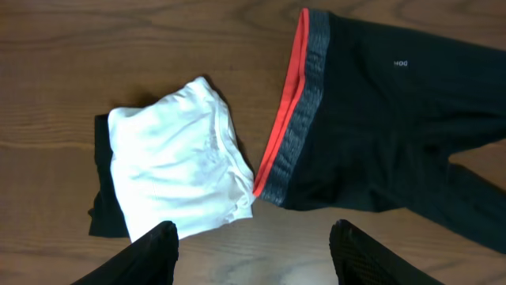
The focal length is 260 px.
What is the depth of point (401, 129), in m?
0.428
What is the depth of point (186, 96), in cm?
42.7
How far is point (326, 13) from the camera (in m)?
0.447
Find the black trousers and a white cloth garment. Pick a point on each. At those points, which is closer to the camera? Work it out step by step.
Black trousers: pixel (394, 92), depth ≈ 43.9 cm
White cloth garment: pixel (182, 173), depth ≈ 38.2 cm
Depths: 38.2 < 43.9
Answer: white cloth garment
